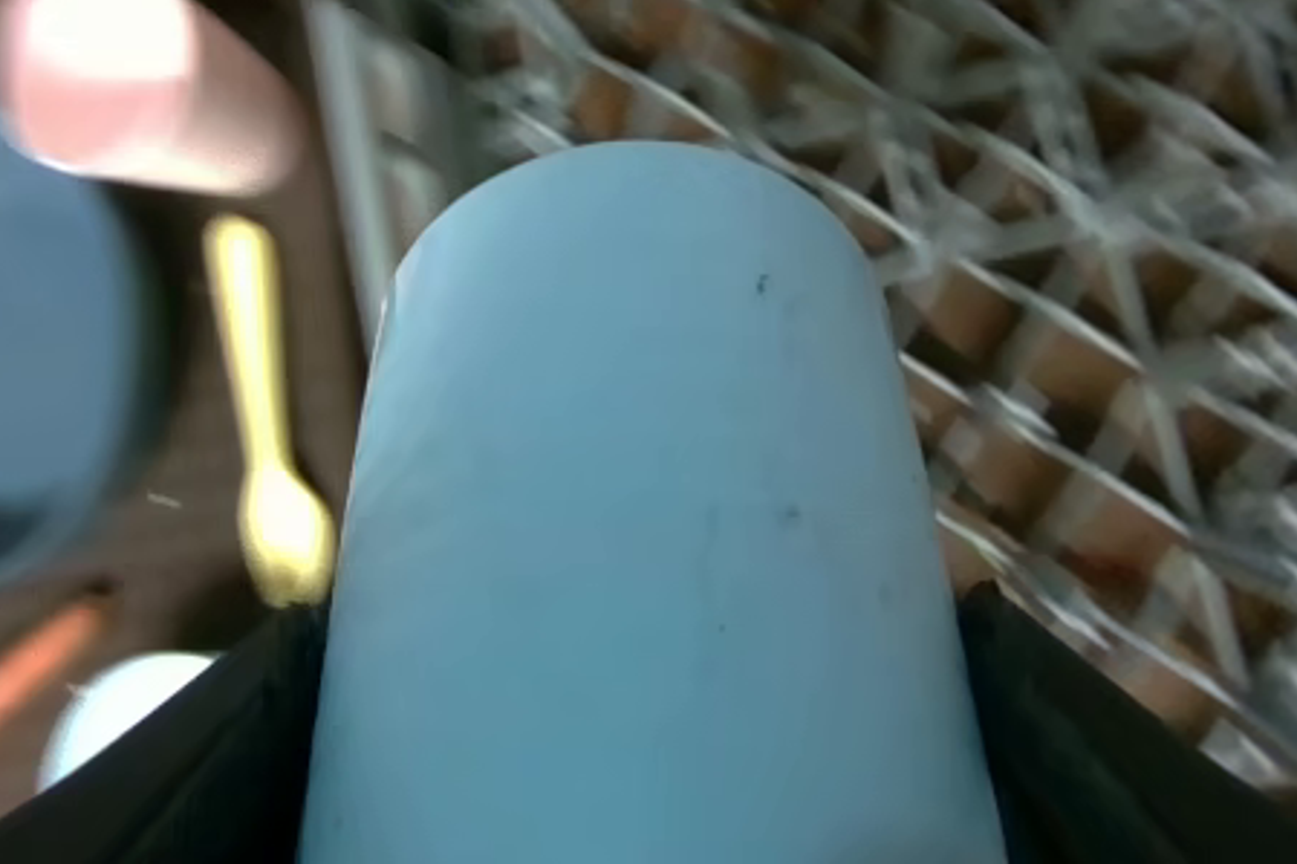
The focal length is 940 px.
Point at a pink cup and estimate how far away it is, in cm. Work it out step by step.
Pixel: (142, 99)
Opposite edges: (67, 173), (204, 12)
Apparent size = sqrt((204 - 67)^2 + (173 - 12)^2) = 211 px
Actual size: about 7.1 cm
Depth = focal length * actual size / apparent size = 940 * 7.1 / 211 = 31.6 cm
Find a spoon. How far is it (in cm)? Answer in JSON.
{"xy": [290, 541], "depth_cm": 37.1}
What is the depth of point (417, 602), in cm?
8.1
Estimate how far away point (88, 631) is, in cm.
39.1
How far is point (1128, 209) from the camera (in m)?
0.297
